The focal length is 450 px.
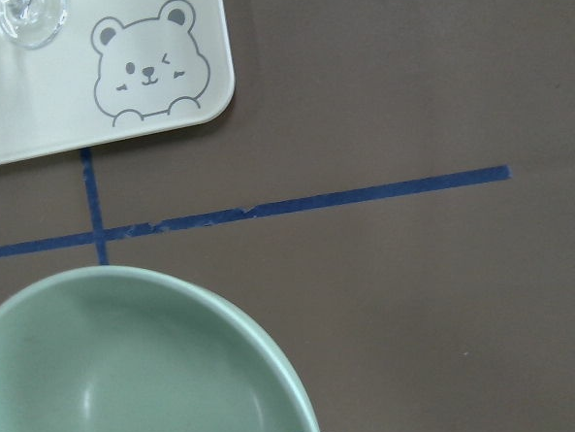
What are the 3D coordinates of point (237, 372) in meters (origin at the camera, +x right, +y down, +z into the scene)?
(-0.021, 0.067, 0.190)

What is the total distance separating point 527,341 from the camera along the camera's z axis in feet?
1.029

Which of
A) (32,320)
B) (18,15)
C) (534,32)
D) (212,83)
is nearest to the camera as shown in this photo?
(32,320)

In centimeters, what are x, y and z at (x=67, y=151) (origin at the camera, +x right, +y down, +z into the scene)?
(-18.9, -5.5, 38.4)

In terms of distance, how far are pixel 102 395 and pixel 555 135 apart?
1.032 ft

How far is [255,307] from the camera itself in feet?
1.160

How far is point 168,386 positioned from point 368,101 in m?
0.238

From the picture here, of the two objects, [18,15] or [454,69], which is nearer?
[454,69]

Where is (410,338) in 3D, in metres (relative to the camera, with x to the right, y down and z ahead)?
(0.090, 0.090, 0.330)

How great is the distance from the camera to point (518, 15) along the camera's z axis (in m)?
0.309

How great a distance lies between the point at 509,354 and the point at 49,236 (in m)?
0.380

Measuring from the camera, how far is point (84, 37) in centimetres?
37.5

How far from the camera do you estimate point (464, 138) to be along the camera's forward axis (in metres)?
0.318

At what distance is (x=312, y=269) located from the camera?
34.3 centimetres

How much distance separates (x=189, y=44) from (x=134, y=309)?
244 mm

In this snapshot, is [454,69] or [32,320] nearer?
[32,320]

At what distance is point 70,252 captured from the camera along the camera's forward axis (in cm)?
38.6

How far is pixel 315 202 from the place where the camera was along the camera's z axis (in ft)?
1.121

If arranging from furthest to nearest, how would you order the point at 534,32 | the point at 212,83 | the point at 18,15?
the point at 18,15 > the point at 212,83 > the point at 534,32

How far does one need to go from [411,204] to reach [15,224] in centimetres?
34.0

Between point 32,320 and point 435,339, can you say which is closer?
point 32,320

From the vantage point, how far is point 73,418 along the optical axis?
0.190 m

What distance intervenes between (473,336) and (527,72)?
187mm
